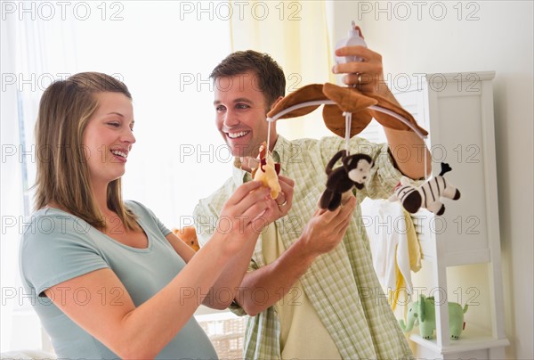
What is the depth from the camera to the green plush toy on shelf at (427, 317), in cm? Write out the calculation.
Edge pixels: (399, 320), (461, 334)
True size across the line of sight: about 23.9 cm
Size in the image = sqrt((461 - 399)^2 + (334 - 320)^2) = 64 px
Focal length: about 610 px
Distance from the camera = focal length * true size / size in the image = 610 * 23.9 / 64 = 227.8 cm
